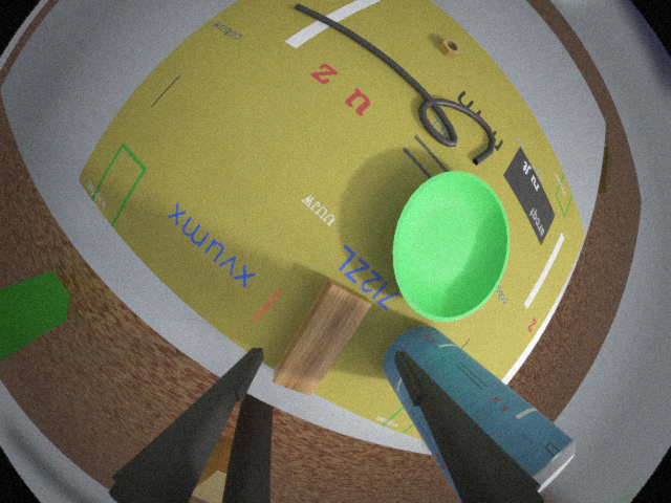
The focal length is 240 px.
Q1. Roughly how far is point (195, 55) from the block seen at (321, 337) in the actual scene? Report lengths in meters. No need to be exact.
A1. Estimated: 0.21m.

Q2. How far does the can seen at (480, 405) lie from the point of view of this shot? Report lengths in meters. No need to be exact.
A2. Its depth is about 0.08m.

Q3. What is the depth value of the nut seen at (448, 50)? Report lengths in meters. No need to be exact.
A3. Looks like 0.13m.

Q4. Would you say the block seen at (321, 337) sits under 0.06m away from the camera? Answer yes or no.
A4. No

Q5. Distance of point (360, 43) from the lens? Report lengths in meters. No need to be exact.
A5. It's 0.12m away.

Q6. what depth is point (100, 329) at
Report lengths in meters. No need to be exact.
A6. I'd say 0.81m.

